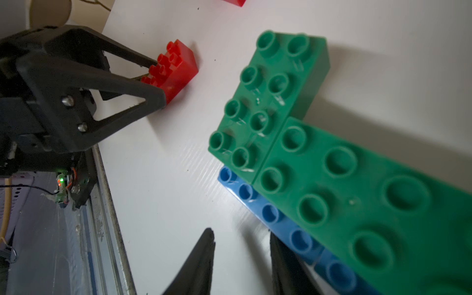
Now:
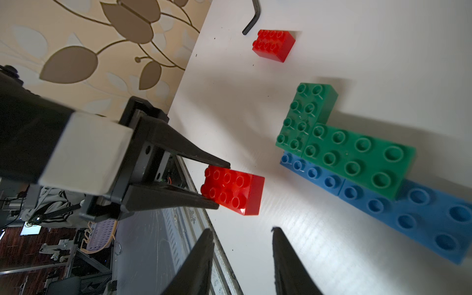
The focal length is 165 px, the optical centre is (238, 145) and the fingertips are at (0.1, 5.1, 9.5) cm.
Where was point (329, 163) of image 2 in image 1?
[311, 220]
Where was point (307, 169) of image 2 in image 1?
[263, 202]
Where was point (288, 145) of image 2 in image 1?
[230, 157]
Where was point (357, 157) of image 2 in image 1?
[382, 219]
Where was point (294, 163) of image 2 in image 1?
[241, 186]
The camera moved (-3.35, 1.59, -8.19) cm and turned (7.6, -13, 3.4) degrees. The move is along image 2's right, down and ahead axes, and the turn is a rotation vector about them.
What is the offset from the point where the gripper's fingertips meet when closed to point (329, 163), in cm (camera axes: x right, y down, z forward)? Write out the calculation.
Same point in image 1: (311, 220)
Lens distortion: small
Corrected for the turn = (311, 220) rotated by (-7.6, 13, -3.4) degrees = (377, 256)
Shift in y = 256 - 163 = 93 px
Pixels from centre = 256 - 145 = 111 px
Depth = (focal length * move down - pixels from centre * move ahead) / shift = (165 * 1.59 - 111 * (-8.19)) / 93 = (262.35 - (-909.09)) / 93 = 1171.44 / 93 = 12.6 cm
Right of the camera = (x - centre x) * depth / focal length = (329 - 238) * 12.6 / 165 = 6.9 cm
Down from the camera = (y - centre y) * depth / focal length = (163 - 145) * 12.6 / 165 = 1.4 cm
From the fingertips = (right, down, depth) - fingertips = (6.9, 1.4, 12.6) - (0.1, 5.1, 9.5) = (6.8, -3.7, 3.1) cm
If I closed now, would that point be between the fingertips? no
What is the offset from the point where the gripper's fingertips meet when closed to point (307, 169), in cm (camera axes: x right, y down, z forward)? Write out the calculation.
Same point in image 1: (263, 202)
Lens distortion: small
Corrected for the turn = (263, 202) rotated by (-7.6, 13, -3.4) degrees = (311, 230)
Shift in y = 230 - 169 = 61 px
Pixels from centre = 230 - 145 = 85 px
Depth = (focal length * move down - pixels from centre * move ahead) / shift = (165 * 1.59 - 85 * (-8.19)) / 61 = (262.35 - (-696.15)) / 61 = 958.5 / 61 = 15.7 cm
Right of the camera: about 6.6 cm
Down from the camera: about 2.1 cm
From the fingertips = (right, down, depth) - fingertips = (6.6, 2.1, 15.7) - (0.1, 5.1, 9.5) = (6.5, -3.0, 6.2) cm
If I closed now, would that point be between the fingertips? no
